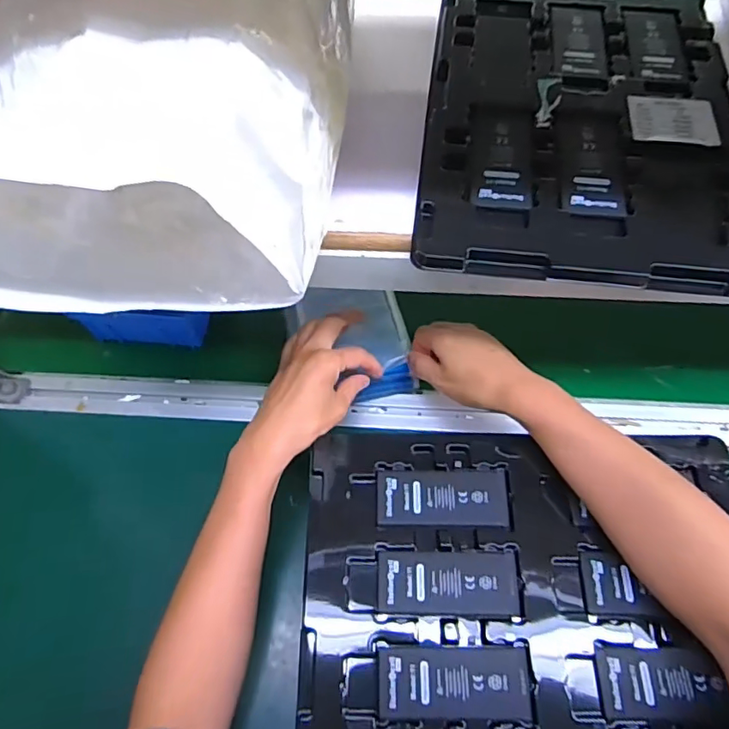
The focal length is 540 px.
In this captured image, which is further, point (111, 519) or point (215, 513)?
point (111, 519)

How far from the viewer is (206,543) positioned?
16.13 inches

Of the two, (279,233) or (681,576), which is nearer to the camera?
(279,233)

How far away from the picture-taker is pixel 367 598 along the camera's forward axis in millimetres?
388

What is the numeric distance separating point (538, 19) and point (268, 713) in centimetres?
62.1

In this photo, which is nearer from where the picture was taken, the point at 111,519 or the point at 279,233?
the point at 279,233

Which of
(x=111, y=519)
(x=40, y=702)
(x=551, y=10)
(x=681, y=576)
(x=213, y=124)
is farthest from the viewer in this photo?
(x=111, y=519)

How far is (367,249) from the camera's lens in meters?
0.38

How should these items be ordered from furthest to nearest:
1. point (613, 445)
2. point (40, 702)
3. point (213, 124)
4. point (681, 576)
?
1. point (40, 702)
2. point (613, 445)
3. point (681, 576)
4. point (213, 124)

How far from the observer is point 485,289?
0.40m

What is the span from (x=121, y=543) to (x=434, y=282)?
566 mm

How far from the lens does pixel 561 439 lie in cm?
40.7

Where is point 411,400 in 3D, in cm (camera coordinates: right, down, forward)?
(5.0, 3.8, 57.4)

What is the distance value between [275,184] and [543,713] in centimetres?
36.4

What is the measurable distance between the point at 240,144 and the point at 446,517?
0.967ft

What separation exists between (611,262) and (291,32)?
23.1 centimetres

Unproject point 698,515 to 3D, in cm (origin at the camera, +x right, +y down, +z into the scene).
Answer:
(21.5, 9.7, 34.6)

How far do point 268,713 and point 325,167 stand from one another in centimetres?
40.9

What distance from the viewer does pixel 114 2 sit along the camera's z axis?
26.6 centimetres

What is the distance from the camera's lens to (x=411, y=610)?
15.09 inches

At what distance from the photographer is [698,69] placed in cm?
43.1

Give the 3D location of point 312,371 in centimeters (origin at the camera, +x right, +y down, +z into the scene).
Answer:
(-4.2, 0.6, 43.8)

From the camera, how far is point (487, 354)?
0.45 m
